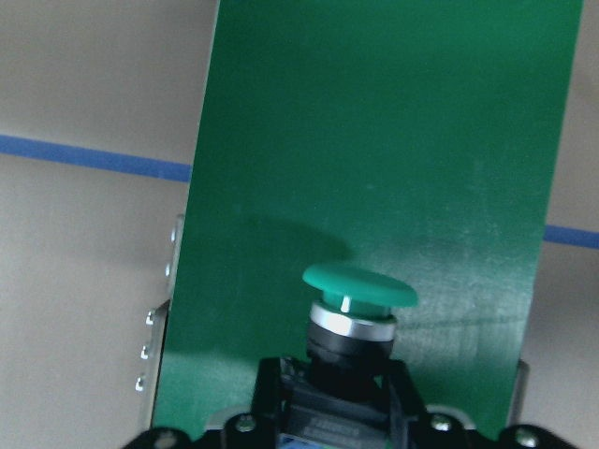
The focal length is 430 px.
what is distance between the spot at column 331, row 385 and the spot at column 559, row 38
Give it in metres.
0.166 meters
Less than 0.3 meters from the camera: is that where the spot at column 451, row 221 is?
yep
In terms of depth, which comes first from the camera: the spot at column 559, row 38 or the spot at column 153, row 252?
the spot at column 559, row 38
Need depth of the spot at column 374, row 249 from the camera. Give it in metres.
0.178 meters
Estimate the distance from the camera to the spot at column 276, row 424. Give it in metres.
0.119 meters
